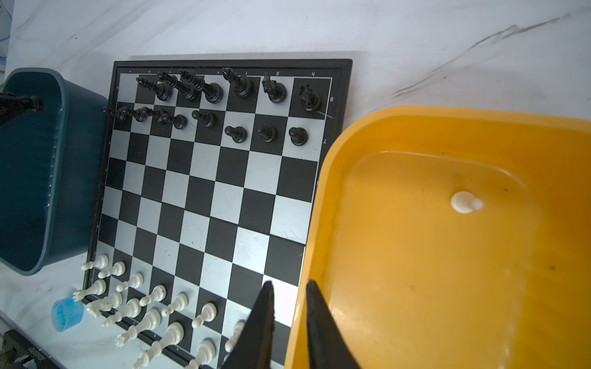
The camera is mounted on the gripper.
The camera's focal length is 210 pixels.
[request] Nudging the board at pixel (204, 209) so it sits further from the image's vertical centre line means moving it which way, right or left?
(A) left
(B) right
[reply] A
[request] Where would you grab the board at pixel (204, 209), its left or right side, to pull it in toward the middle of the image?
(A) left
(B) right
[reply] B
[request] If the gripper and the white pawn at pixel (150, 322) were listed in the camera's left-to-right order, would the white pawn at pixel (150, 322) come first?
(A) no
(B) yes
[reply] B
